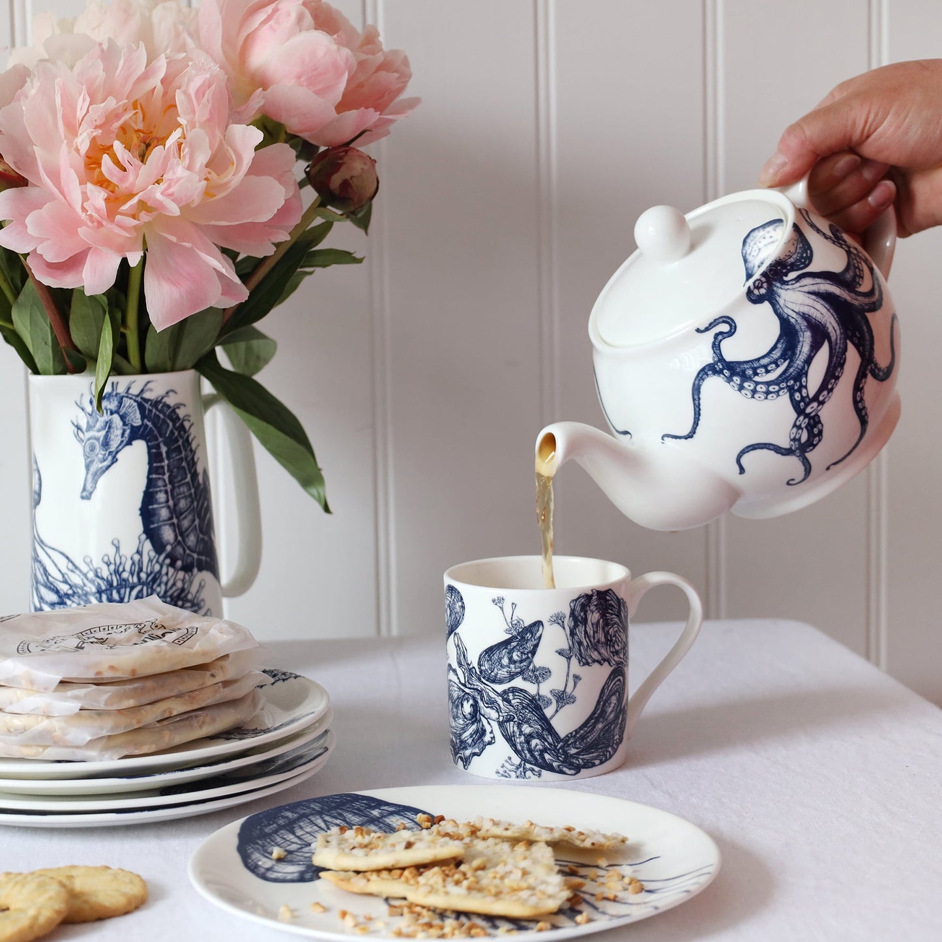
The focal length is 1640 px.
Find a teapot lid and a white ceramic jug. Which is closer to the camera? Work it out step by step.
Teapot lid: at (690, 266), depth ≈ 76.3 cm
White ceramic jug: at (133, 495), depth ≈ 84.5 cm
Comparison: 76.3 < 84.5
Closer: teapot lid
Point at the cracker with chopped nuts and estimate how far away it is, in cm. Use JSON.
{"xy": [473, 881], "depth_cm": 62.2}
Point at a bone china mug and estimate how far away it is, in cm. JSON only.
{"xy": [548, 665], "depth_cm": 74.8}
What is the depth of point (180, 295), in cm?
78.5
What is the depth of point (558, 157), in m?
1.134
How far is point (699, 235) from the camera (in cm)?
77.6
